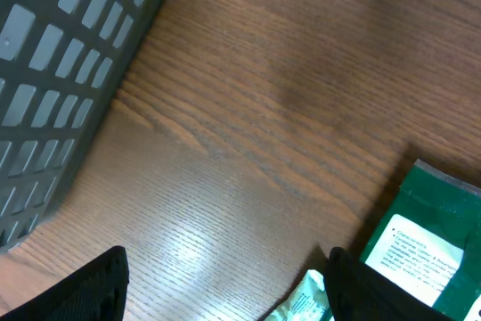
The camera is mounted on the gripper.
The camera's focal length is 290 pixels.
Would moving right or moving left take the gripper toward the grey basket at 35,54?
(a) right
(b) left
(b) left
If the grey basket at 35,54 were picked up and set down at the green package at 436,248, which way would it have moved across the image: left or right?
(a) right
(b) left
(a) right
The green package at 436,248 doesn't move. Which direction in the frame, up or down, does the grey basket at 35,54 have to travel to reach it?
(a) down
(b) up
(a) down
